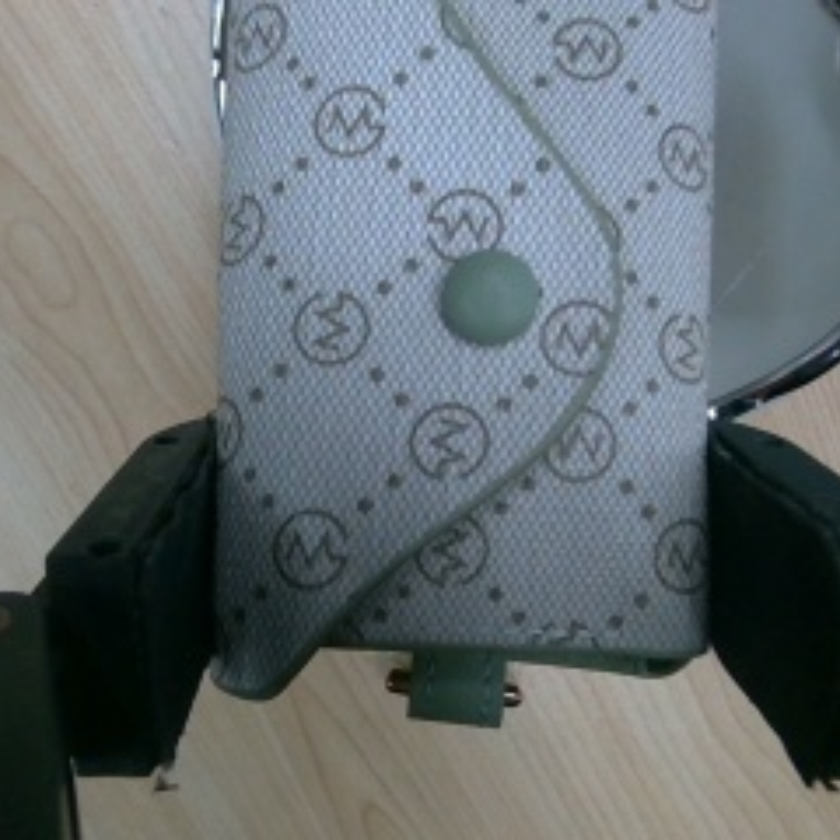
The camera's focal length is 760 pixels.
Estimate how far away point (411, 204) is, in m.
0.084
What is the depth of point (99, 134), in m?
0.194
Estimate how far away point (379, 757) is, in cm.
22.9
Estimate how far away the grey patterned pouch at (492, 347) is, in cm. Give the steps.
True size ≈ 5.5 cm
Edges: (222, 344), (702, 351)
Apparent size = √((702 − 222)² + (351 − 344)²) = 480 px
Distance from the camera = focal length × true size ÷ apparent size = 760 × 5.5 ÷ 480 = 8.7 cm
